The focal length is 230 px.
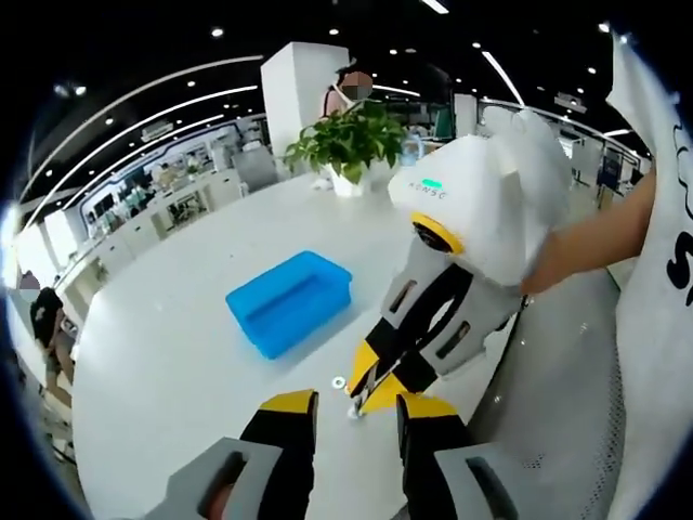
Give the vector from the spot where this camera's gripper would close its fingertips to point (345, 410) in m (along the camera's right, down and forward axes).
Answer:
(-0.020, 0.084, 0.111)

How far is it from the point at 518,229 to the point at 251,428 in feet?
0.413

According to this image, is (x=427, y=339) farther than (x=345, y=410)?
No

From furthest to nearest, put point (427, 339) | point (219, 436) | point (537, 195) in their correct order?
1. point (219, 436)
2. point (427, 339)
3. point (537, 195)

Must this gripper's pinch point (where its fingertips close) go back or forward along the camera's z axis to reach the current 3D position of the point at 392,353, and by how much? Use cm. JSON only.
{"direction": "forward", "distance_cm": 3.9}

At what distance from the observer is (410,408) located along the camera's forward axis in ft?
0.284

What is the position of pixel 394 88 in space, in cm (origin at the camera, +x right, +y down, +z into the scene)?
(82.2, -468.1, 403.2)

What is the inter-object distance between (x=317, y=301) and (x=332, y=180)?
0.607m

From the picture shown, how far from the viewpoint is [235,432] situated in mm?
199

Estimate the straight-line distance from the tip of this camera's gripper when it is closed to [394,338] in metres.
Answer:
0.046

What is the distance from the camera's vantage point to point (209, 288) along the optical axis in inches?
16.49

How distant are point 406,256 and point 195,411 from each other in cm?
45.3

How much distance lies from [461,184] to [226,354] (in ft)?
1.158

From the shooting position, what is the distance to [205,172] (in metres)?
3.342

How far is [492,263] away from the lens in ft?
0.258

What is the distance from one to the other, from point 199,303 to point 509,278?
0.495 meters

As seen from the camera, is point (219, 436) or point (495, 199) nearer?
point (495, 199)

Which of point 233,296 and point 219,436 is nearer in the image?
point 219,436

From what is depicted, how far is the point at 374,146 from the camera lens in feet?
2.022

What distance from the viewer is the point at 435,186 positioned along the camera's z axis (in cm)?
7.6

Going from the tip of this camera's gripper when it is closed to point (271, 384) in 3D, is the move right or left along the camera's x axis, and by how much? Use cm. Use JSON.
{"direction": "left", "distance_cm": 11.7}

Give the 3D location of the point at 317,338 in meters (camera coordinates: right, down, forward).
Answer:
(-0.060, 0.079, 0.310)

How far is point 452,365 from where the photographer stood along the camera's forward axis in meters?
0.118

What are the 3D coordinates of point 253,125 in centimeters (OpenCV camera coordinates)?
(-253.6, -372.6, 407.2)

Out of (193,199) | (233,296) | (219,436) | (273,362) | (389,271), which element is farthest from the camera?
(193,199)

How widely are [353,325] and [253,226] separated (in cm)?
51.2

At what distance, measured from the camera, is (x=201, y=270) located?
482 mm
